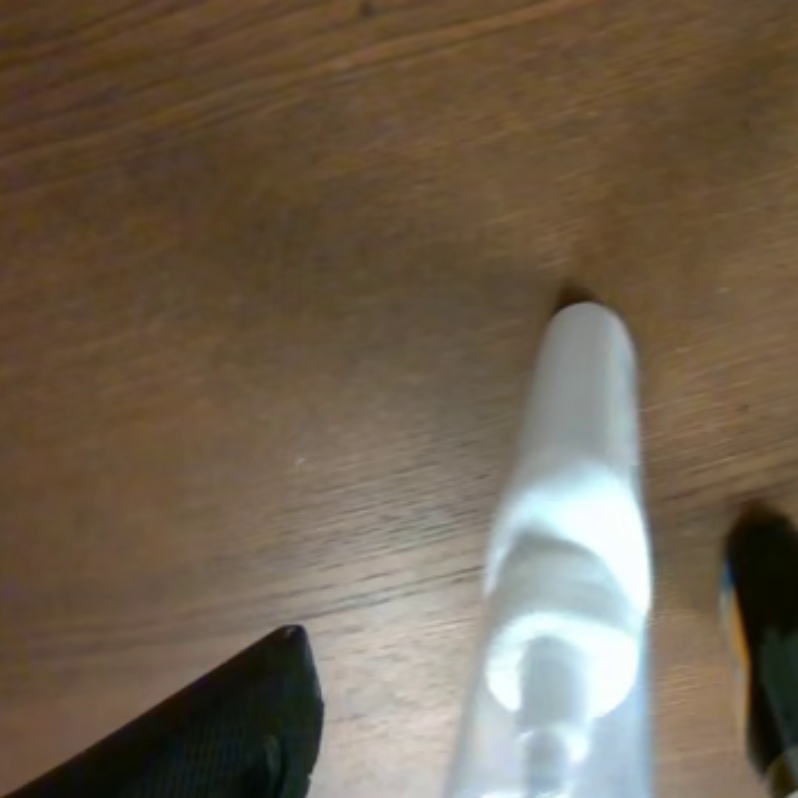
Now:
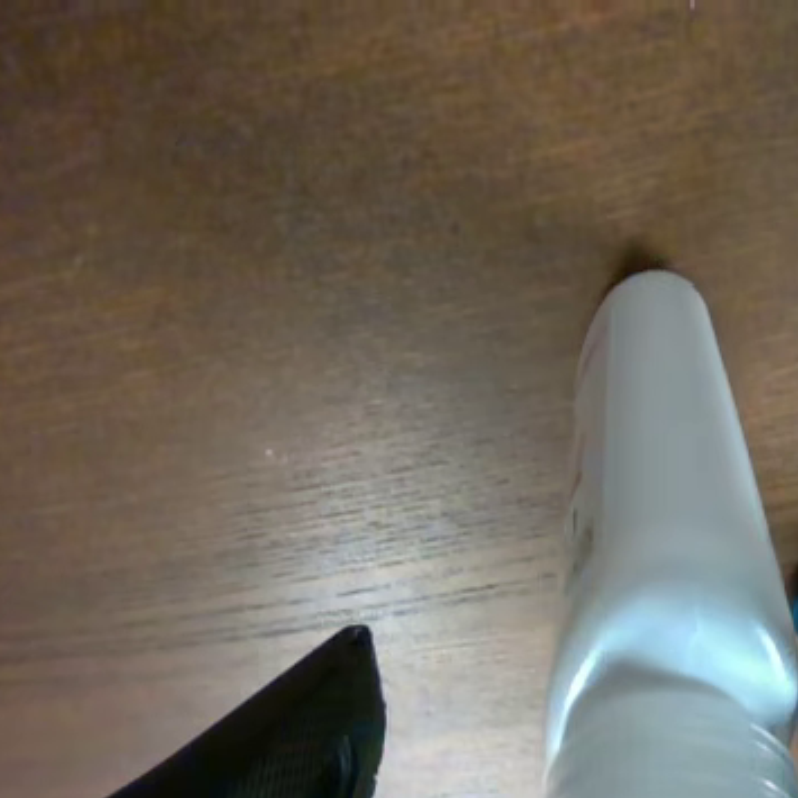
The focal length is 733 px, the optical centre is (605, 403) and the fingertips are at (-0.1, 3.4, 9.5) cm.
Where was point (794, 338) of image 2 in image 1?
[697, 349]
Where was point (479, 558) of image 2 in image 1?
[469, 543]
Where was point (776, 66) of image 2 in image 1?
[657, 151]
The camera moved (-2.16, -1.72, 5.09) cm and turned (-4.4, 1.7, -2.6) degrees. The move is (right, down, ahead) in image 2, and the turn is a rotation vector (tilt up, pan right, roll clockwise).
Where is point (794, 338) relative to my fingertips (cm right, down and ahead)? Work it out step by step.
In image 1: (697, 349)
Lens distortion: small
Without the rotation = (697, 349) rotated by (4.4, -1.7, 2.6) degrees = (679, 296)
Shift in x = 679 − 794 = -115 px
Pixels from centre = 679 − 605 = 74 px
Depth = (focal length × move right − pixels from centre × move ahead) / shift = (733 × (-2.16) − 74 × 5.09) / (-115) = (-1583.28 − 376.66) / (-115) = -1959.94 / (-115) = 17.0 cm
Right of the camera = (x − centre x) × depth / focal length = (794 − 605) × 17.0 / 733 = 4.4 cm
Down from the camera = (y − centre y) × depth / focal length = (338 − 403) × 17.0 / 733 = -1.5 cm
Offset = (right, down, depth) − fingertips = (4.4, -1.5, 17.0) − (-0.1, 3.4, 9.5) = (4.5, -4.9, 7.5) cm
Between the fingers? no
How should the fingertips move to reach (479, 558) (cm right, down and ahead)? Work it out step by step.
In image 1: (469, 543)
Lens distortion: small
Without the rotation = (469, 543) rotated by (4.4, -1.7, 2.6) degrees = (443, 479)
Shift in y = 479 − 558 = -79 px
Pixels from centre = 479 − 403 = 76 px
Depth = (focal length × move down − pixels from centre × move ahead) / shift = (733 × (-1.72) − 76 × 5.09) / (-79) = (-1260.76 − 386.84) / (-79) = -1647.6 / (-79) = 20.9 cm
Right of the camera = (x − centre x) × depth / focal length = (479 − 605) × 20.9 / 733 = -3.6 cm
Down from the camera = (y − centre y) × depth / focal length = (558 − 403) × 20.9 / 733 = 4.4 cm
Offset = (right, down, depth) − fingertips = (-3.6, 4.4, 20.9) − (-0.1, 3.4, 9.5) = (-3.5, 1.0, 11.4) cm
Between the fingers? no
